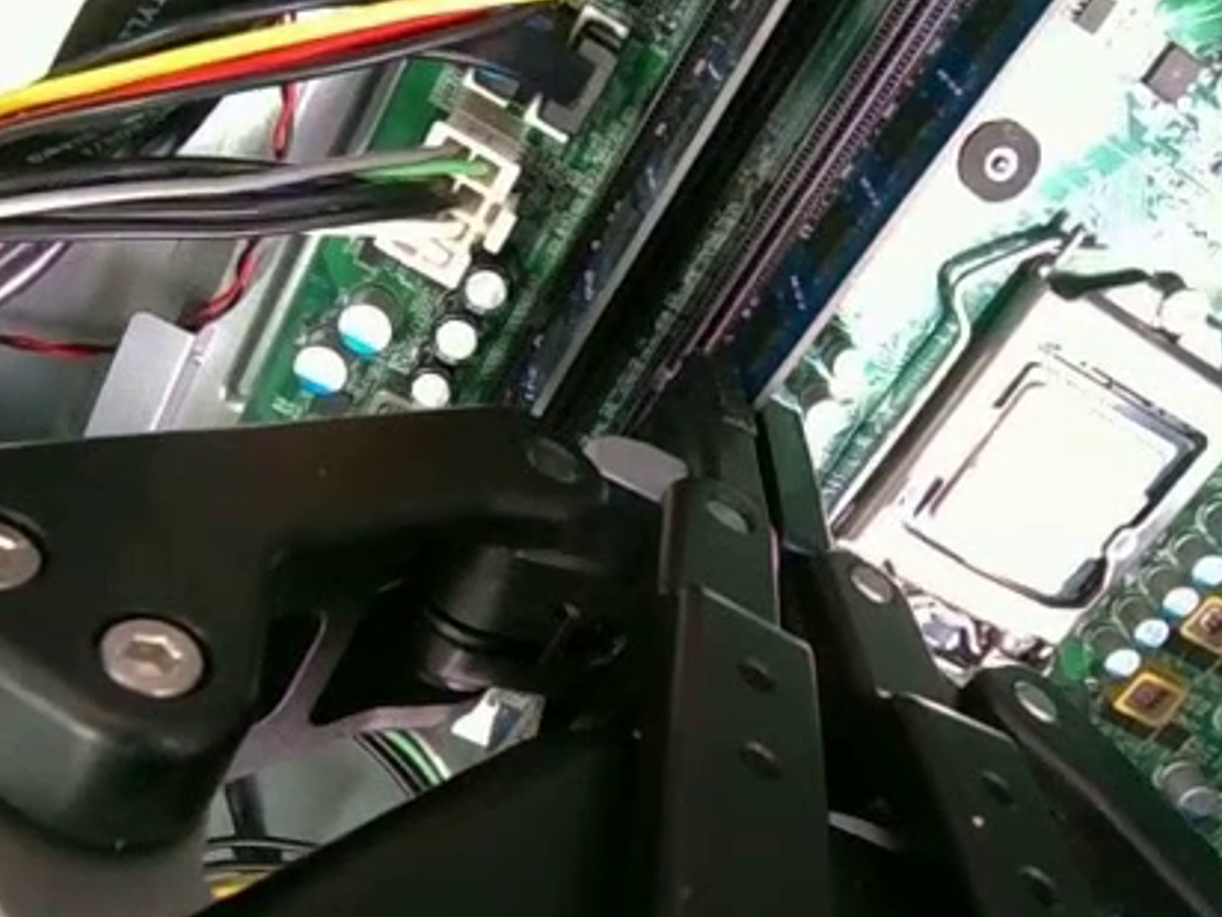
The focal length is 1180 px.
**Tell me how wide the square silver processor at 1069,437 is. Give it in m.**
Approx. 0.054 meters.

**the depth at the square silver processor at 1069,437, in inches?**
Approx. 7.3 inches.

